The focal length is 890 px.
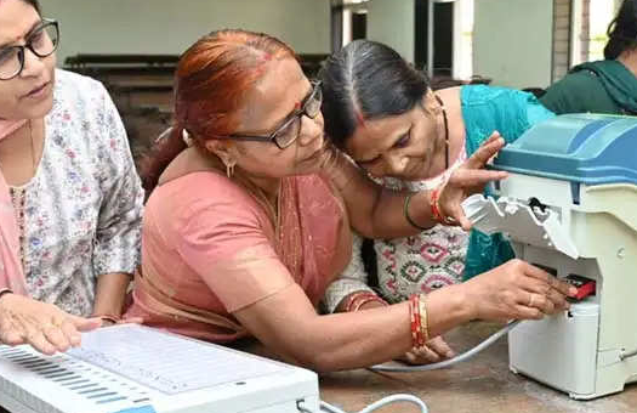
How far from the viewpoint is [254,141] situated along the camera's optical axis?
1236 millimetres

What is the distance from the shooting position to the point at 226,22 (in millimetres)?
13677

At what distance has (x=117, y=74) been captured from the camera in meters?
8.89

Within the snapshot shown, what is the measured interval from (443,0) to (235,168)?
9.30 metres

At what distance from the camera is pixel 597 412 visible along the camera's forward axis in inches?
44.7

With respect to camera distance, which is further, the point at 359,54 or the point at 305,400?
the point at 359,54

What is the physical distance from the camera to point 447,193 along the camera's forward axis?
1402 mm

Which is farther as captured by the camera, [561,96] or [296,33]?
[296,33]

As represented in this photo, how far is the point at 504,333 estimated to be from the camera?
1.27 m

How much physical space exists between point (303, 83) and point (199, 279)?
1.06 ft

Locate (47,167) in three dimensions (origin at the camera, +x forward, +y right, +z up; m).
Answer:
(1.52, -0.46, 0.07)

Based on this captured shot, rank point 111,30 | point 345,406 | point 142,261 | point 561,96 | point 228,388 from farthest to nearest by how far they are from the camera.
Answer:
point 111,30
point 561,96
point 142,261
point 345,406
point 228,388

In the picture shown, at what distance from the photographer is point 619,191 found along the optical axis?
3.70 ft

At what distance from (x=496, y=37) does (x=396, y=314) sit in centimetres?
798

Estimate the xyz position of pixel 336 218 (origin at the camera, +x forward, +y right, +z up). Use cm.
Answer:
(143, 3, -2)

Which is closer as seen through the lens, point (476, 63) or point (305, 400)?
point (305, 400)

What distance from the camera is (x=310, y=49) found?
14120 millimetres

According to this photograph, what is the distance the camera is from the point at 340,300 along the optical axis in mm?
1441

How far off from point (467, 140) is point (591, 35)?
6.46 metres

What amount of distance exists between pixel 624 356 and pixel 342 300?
0.45 m

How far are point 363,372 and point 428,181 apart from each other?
0.38 metres

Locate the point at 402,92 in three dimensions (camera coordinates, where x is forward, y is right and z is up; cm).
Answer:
(140, 13, 18)

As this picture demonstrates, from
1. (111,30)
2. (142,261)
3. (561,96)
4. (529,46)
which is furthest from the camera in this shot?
(111,30)
